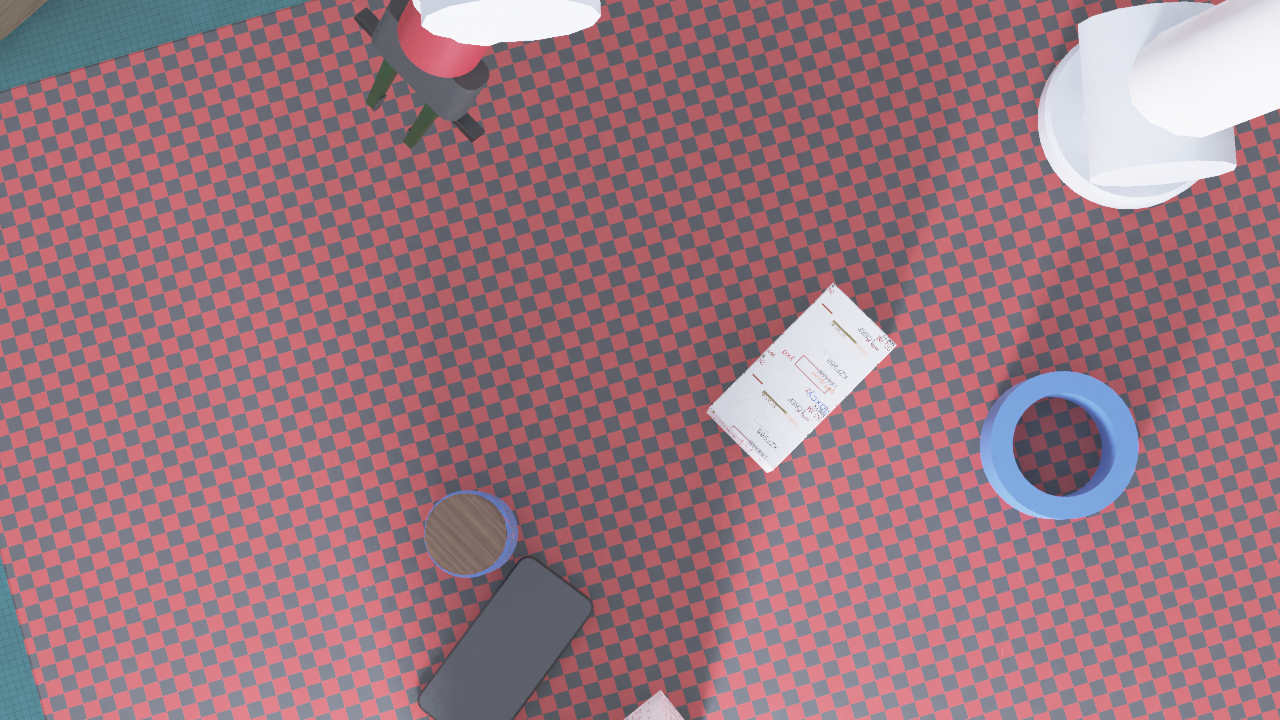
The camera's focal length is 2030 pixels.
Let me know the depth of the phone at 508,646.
1.51 m.
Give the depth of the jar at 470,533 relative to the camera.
1.42 m.
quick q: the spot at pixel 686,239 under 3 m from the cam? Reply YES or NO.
YES.
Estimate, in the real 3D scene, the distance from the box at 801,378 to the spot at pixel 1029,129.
0.28 m.
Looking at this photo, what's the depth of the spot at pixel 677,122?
1.55 m.
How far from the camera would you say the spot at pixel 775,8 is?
1.56 m.
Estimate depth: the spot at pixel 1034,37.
1.56 m.
